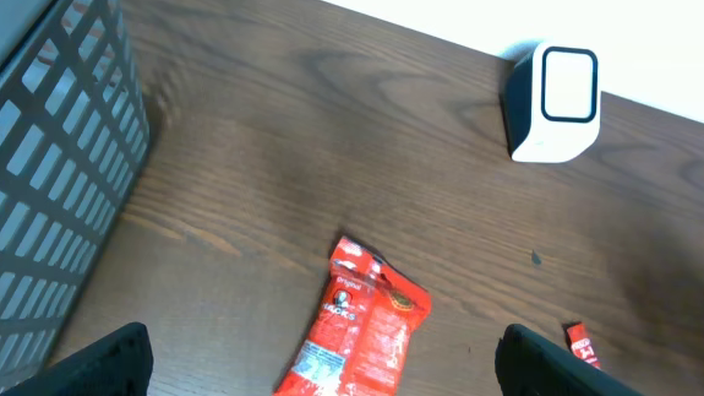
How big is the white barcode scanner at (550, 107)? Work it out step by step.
True size ≈ 13.9 cm
Edges: (550, 44), (550, 162)
Size in the image = 162 - 44 = 118 px
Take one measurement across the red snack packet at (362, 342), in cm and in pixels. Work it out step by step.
True size ≈ 9.3 cm
Edges: (314, 321), (404, 360)
Size in the image = √((404 - 314)² + (360 - 321)²) = 98 px
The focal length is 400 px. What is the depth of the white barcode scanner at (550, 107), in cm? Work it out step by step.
Depth = focal length × true size / size in the image = 400 × 13.9 / 118 = 47.1 cm
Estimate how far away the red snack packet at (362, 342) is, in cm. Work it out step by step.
Depth = focal length × true size / size in the image = 400 × 9.3 / 98 = 38.0 cm
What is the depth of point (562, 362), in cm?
7.3
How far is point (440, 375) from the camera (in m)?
0.408
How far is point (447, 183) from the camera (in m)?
0.476
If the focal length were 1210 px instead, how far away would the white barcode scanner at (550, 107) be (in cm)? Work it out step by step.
Depth = focal length × true size / size in the image = 1210 × 13.9 / 118 = 142.5 cm
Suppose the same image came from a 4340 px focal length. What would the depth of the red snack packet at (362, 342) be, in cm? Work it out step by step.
Depth = focal length × true size / size in the image = 4340 × 9.3 / 98 = 411.9 cm
